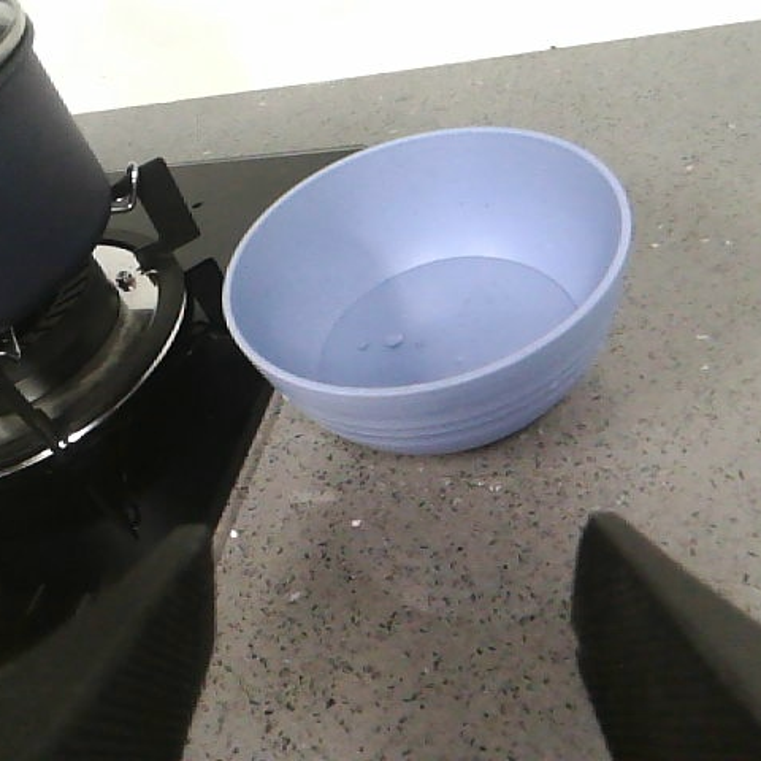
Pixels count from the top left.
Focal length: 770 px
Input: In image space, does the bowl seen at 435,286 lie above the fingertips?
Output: yes
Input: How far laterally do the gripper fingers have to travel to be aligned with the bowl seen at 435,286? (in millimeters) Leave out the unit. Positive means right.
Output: 19
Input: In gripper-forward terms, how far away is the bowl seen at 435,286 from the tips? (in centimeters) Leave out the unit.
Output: 24.5
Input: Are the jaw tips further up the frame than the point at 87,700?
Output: yes
